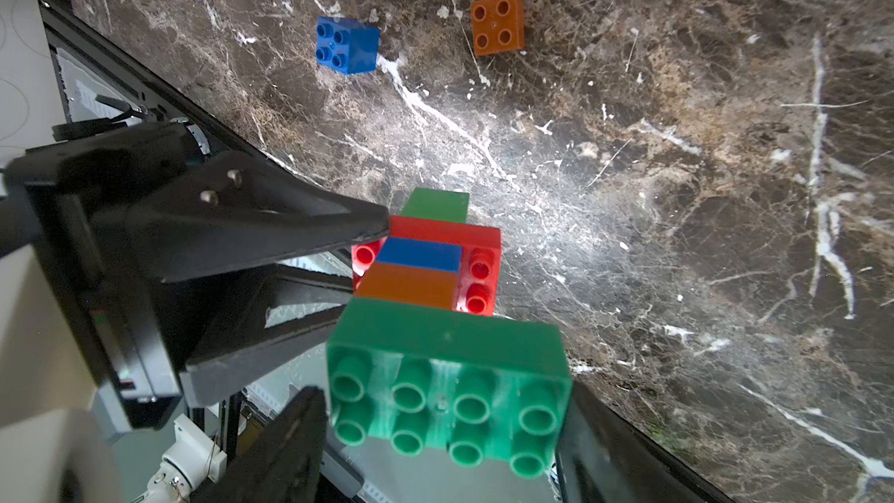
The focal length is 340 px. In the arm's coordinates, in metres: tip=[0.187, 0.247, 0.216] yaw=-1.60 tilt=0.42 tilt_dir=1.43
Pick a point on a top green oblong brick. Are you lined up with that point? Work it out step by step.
Top green oblong brick: pixel (446, 369)
Where the gripper would land: (445, 402)
Error right in the image ≈ 0.002 m
Error up in the image ≈ 0.016 m
Image right, in the arm's axes = (cos(yaw), sin(yaw)) = (cos(-1.60), sin(-1.60)) = (-0.029, -1.000)
Image up, in the arm's axes = (-sin(yaw), cos(yaw)) = (1.000, -0.029)
Move = error right * image right + error up * image up = 0.002 * (-0.029, -1.000) + 0.016 * (1.000, -0.029) = (0.016, -0.002) m
Goal = tip + move = (0.187, 0.247) + (0.016, -0.002) = (0.203, 0.245) m
Length of the move = sqrt(0.016^2 + (-0.002)^2) = 0.016 m
Lined up (within 0.02 m)? 0.016 < 0.02, so yes
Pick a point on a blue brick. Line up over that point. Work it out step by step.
Blue brick: pixel (346, 46)
Where the gripper would land: (445, 402)
Error right in the image ≈ -0.159 m
Error up in the image ≈ 0.085 m
Image right, in the arm's axes = (cos(yaw), sin(yaw)) = (cos(-1.60), sin(-1.60)) = (-0.029, -1.000)
Image up, in the arm's axes = (-sin(yaw), cos(yaw)) = (1.000, -0.029)
Move = error right * image right + error up * image up = -0.159 * (-0.029, -1.000) + 0.085 * (1.000, -0.029) = (0.090, 0.157) m
Goal = tip + move = (0.187, 0.247) + (0.090, 0.157) = (0.277, 0.404) m
Length of the move = sqrt(0.090^2 + 0.157^2) = 0.181 m
Already lined up (within 0.02 m)? 0.181 >= 0.02, so no
